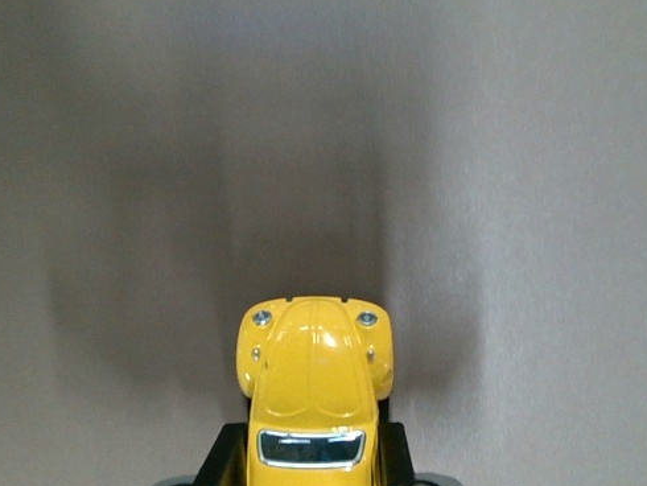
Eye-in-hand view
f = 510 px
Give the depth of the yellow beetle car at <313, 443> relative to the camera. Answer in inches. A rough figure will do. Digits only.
5

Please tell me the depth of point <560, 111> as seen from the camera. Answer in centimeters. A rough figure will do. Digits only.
15

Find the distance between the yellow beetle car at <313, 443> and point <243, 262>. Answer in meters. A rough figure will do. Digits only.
0.06

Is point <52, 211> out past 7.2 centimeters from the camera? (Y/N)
Y

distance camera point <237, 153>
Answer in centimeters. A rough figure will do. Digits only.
16

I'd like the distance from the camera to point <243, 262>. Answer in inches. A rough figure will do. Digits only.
6

